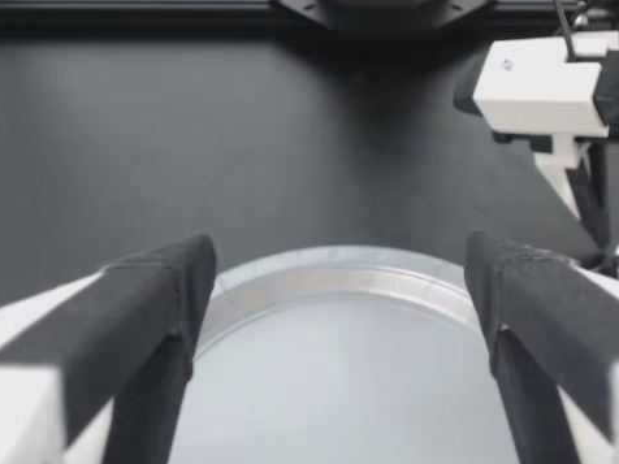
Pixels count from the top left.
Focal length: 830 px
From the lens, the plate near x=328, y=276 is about 475 mm away.
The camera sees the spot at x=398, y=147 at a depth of 586 mm.
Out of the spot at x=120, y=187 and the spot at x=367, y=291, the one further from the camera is the spot at x=120, y=187.
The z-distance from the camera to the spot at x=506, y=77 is 434 mm.
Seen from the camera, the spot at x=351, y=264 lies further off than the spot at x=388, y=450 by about 81 mm.
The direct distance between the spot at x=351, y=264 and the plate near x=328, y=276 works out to 15 mm.
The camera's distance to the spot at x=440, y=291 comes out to 463 mm.
